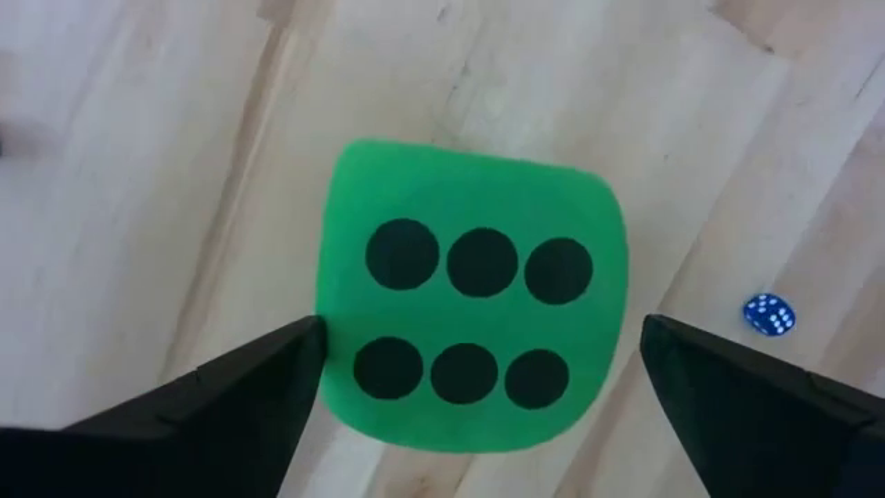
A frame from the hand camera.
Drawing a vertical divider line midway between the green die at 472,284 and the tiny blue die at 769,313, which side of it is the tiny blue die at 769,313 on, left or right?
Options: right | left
right
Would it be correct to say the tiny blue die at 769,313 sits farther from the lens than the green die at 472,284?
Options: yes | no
yes
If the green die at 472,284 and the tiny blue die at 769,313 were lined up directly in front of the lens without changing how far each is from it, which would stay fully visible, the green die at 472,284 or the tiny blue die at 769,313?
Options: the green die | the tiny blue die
the green die
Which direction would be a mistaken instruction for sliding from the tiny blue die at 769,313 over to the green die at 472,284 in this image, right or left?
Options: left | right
right
